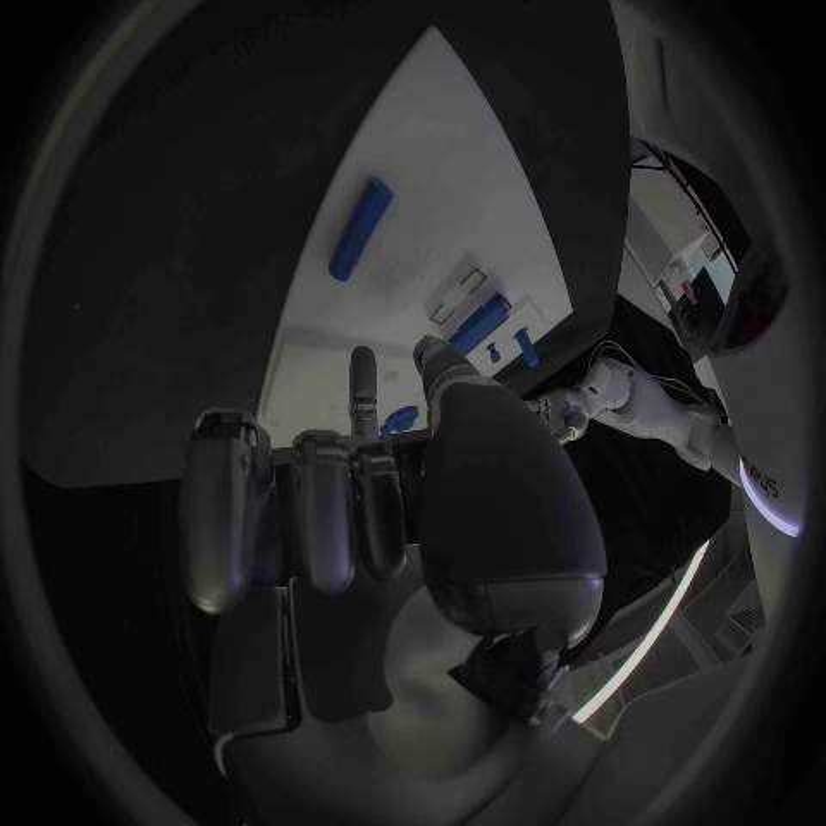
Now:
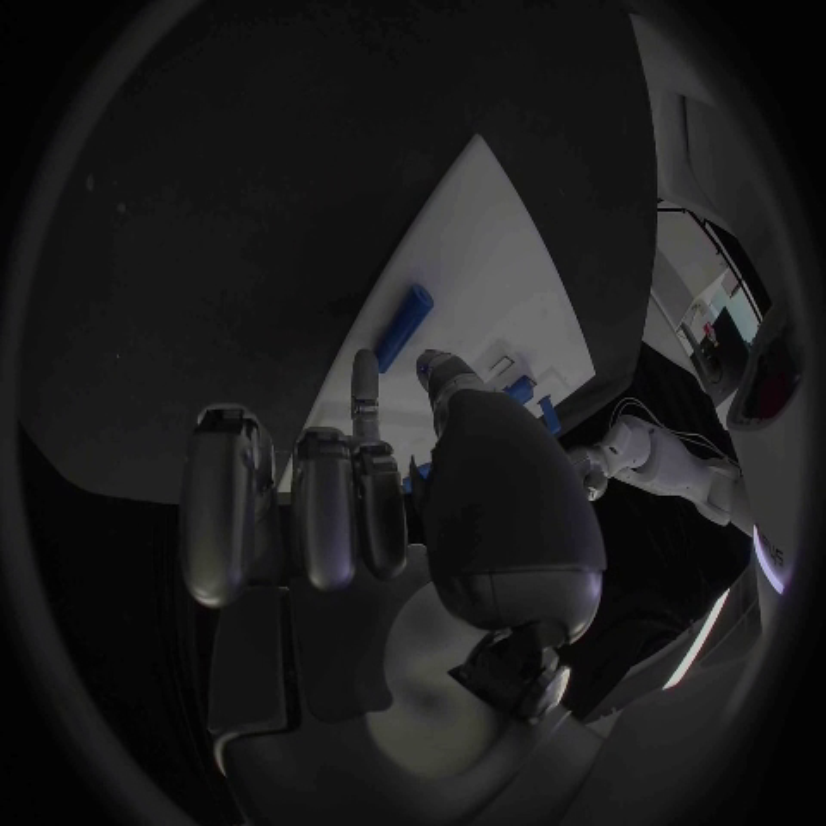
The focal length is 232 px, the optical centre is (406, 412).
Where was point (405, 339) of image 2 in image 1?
[364, 238]
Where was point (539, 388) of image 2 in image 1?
[514, 314]
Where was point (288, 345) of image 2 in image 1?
[243, 261]
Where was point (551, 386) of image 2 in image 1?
[527, 316]
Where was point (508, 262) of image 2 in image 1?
[474, 163]
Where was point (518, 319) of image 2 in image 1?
[489, 231]
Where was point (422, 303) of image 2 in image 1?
[381, 194]
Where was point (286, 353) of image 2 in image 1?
[241, 271]
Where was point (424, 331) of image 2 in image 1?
[387, 237]
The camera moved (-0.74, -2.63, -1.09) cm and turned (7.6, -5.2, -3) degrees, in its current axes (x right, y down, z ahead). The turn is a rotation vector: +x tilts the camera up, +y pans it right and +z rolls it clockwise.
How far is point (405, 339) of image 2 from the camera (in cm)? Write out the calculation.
In image 1: (364, 238)
Lens distortion: too large to triangulate
Depth by eye ≈ 12.9 cm
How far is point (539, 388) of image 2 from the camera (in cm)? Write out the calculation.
In image 1: (514, 314)
Lens distortion: too large to triangulate
Depth by eye ≈ 27.1 cm
